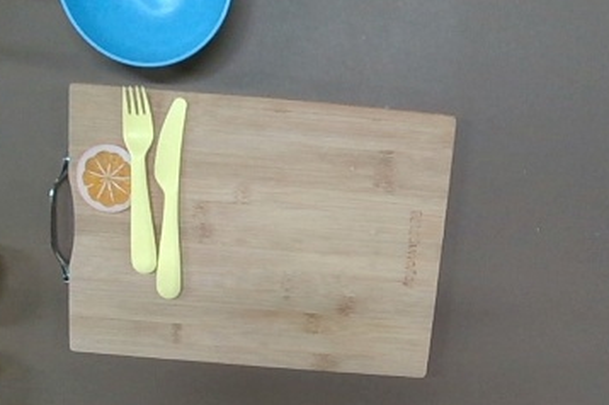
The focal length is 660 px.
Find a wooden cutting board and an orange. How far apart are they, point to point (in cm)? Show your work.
Wooden cutting board: at (312, 201), depth ≈ 57.8 cm
Orange: at (102, 176), depth ≈ 56.6 cm
Gap across the image ≈ 18.1 cm
Depth gap = 57.8 - 56.6 = 1.2 cm
Total distance = √(gap across the image² + depth gap²) = √(18.1² + 1.2²) = 18.1 cm
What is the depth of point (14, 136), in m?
0.570
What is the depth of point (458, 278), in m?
0.606
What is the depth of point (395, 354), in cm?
60.8
